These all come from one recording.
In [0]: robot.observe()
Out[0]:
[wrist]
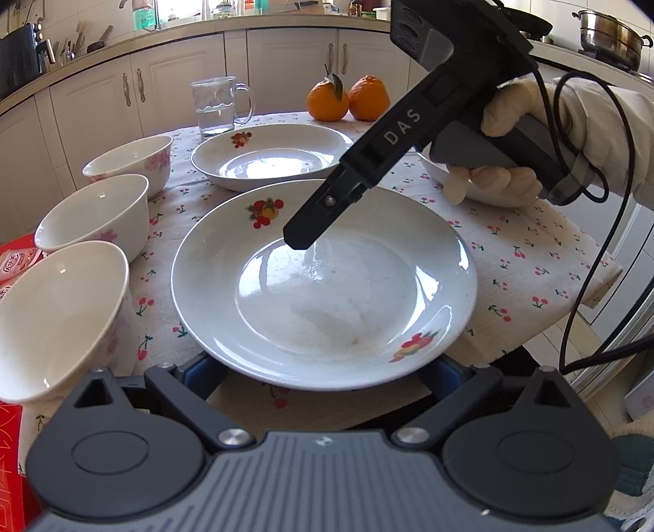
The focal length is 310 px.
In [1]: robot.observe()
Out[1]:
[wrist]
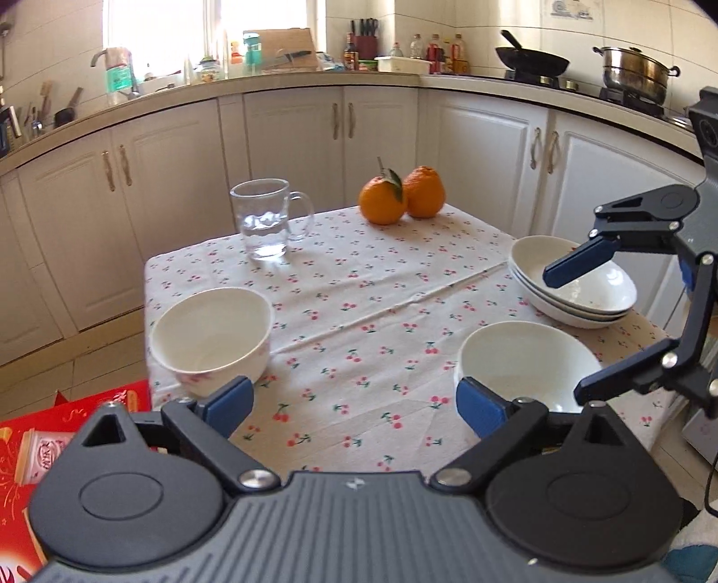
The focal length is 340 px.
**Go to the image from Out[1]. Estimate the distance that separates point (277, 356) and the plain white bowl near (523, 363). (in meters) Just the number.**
0.217

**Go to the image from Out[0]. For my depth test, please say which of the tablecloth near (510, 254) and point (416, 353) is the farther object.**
tablecloth near (510, 254)

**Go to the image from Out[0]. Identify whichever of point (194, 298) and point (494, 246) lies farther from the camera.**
point (494, 246)

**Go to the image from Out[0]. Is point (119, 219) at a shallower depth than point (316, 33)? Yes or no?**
Yes.

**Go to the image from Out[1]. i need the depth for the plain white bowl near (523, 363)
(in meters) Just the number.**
0.243

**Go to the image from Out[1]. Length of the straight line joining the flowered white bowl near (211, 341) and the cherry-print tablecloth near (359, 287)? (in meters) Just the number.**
0.181

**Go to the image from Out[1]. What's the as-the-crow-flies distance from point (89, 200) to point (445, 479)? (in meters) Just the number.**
1.211

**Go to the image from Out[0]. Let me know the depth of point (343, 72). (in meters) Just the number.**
1.106

